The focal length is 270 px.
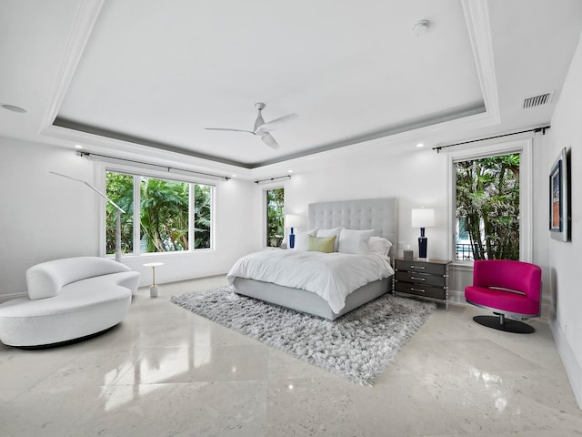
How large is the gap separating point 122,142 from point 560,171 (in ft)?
17.1

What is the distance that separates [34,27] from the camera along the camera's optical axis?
5.58 ft

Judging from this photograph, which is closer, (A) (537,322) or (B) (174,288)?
(A) (537,322)

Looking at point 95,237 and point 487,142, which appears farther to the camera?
point 95,237

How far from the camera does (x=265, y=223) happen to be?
275 inches

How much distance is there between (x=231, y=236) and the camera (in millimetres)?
6594

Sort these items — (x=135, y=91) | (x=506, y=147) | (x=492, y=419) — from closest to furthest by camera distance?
(x=492, y=419) < (x=135, y=91) < (x=506, y=147)

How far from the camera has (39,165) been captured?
13.0ft

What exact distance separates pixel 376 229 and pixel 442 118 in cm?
198

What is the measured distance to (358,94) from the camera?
9.88ft

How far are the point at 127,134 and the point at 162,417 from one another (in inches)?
160

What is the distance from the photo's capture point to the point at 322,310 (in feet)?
10.4

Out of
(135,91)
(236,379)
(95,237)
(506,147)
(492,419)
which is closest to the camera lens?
(492,419)

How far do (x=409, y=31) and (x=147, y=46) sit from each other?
207cm

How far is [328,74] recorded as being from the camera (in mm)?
2611

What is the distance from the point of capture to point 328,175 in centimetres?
559

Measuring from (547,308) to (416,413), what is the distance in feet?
9.16

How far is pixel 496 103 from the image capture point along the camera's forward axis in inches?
109

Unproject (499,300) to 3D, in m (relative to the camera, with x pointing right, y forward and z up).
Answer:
(2.22, 2.88, -0.88)

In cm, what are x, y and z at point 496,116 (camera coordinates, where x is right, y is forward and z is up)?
(234, 309, 116)

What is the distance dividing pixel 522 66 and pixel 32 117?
483 cm

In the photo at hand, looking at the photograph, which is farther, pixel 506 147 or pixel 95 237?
pixel 95 237

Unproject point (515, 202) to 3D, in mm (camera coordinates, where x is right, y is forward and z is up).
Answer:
(3115, 3764, 221)
